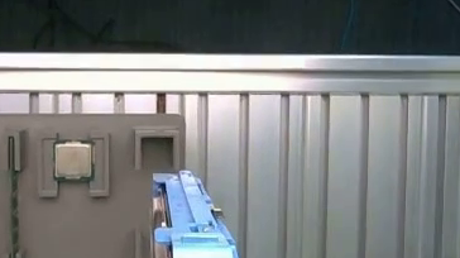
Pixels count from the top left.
is the processor chip thinner than 7 centimeters across -> Yes.
Quick one: depth of the processor chip, in cm? Digits only. -> 45.2
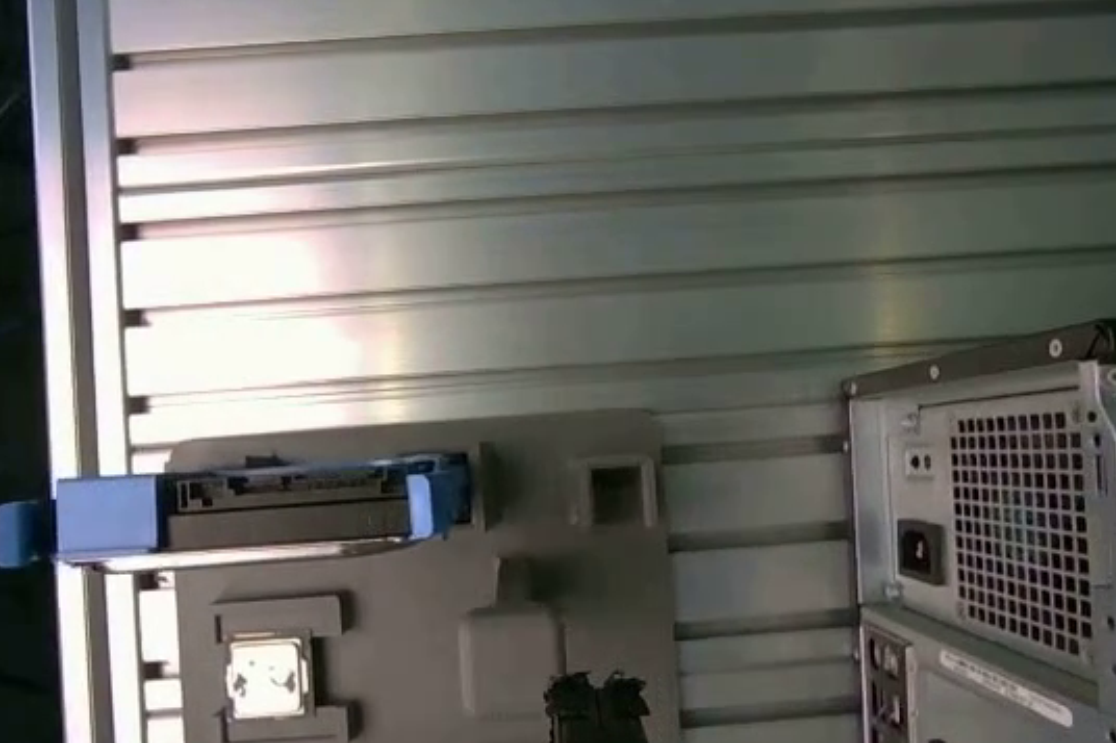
is the small silver chip thinner than 7 centimeters across -> Yes.
Quick one: depth of the small silver chip, in cm? Digits only. -> 34.6
